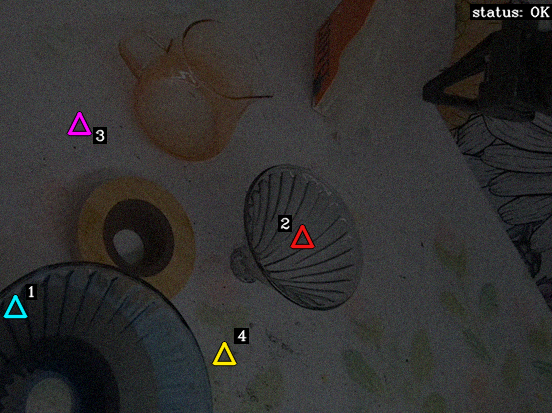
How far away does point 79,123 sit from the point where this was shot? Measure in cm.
37.6cm
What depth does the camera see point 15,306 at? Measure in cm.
14.9cm
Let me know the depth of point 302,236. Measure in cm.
41.9cm
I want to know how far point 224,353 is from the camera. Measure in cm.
38.7cm
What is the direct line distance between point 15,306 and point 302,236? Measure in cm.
29.2cm
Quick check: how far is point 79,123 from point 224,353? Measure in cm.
22.4cm
